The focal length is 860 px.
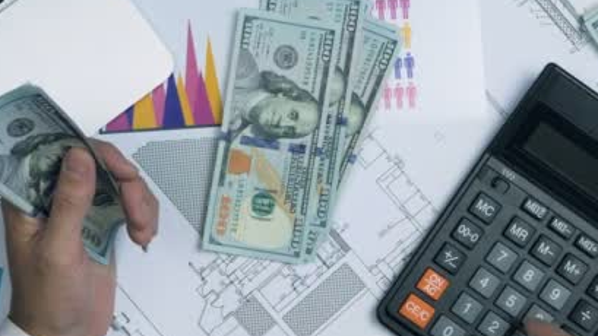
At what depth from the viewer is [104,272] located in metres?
0.64

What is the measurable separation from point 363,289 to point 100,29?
29 centimetres

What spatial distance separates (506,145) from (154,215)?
28 centimetres

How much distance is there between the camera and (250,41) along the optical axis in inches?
27.0

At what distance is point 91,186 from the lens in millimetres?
564

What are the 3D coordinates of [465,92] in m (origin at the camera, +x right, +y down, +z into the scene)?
(0.13, -0.06, 0.69)

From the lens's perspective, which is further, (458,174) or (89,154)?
(458,174)

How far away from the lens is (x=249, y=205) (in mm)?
679

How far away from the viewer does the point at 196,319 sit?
0.67 m

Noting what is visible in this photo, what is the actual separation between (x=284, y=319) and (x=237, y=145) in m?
0.14

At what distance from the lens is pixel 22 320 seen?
620mm

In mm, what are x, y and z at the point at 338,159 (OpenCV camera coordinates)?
(31, -6, 682)

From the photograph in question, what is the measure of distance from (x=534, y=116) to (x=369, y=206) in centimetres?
15

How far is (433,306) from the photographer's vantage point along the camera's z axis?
0.66 metres

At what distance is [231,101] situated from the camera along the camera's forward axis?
68 centimetres

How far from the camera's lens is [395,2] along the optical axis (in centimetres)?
69

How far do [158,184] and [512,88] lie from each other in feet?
0.96

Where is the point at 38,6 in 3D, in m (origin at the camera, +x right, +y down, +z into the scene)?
(-0.20, -0.12, 0.64)

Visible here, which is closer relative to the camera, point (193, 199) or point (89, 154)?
point (89, 154)

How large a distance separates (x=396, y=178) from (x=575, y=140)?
139mm
